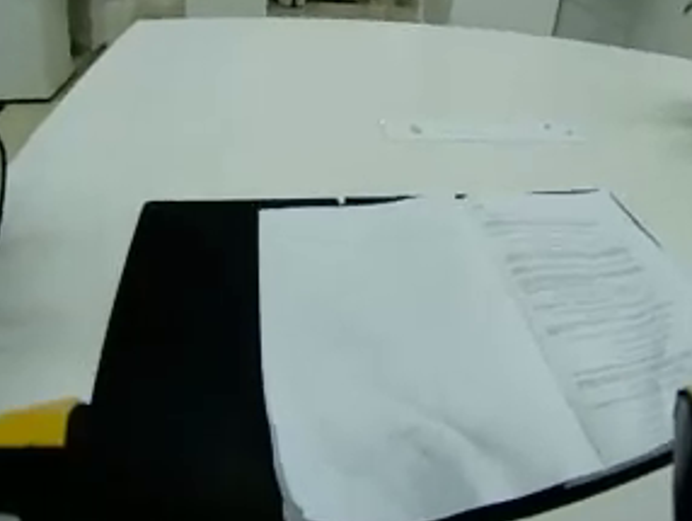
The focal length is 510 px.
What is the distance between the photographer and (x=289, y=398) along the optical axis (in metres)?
0.303

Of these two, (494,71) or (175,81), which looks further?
(494,71)

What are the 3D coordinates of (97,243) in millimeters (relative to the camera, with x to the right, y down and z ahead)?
(-212, -7, 400)

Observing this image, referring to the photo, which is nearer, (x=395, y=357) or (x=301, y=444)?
(x=301, y=444)

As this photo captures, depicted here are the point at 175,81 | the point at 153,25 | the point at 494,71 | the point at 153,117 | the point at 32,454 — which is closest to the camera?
the point at 32,454

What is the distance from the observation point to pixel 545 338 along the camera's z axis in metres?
0.339

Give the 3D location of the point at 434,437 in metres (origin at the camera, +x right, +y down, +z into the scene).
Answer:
(0.049, 0.104, 0.282)

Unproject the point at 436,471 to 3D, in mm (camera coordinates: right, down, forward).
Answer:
(48, 119, 265)

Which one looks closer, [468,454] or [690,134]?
[468,454]

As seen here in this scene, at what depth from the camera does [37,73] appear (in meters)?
2.105

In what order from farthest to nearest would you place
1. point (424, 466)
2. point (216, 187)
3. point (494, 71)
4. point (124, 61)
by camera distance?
point (494, 71)
point (124, 61)
point (216, 187)
point (424, 466)

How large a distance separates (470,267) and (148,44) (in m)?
0.749

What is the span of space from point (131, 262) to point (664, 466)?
0.411m

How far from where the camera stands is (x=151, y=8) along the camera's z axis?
3.757 metres

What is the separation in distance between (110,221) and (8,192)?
0.144 metres

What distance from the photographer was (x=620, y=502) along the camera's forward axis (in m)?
0.246

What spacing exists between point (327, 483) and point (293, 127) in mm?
439

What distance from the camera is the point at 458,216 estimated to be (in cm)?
45.2

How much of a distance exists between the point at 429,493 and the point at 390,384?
3.09 inches

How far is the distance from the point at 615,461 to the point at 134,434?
0.281m

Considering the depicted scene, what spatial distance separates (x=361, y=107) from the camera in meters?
0.655

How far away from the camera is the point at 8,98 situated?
2148 mm

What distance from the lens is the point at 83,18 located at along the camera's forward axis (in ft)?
8.655
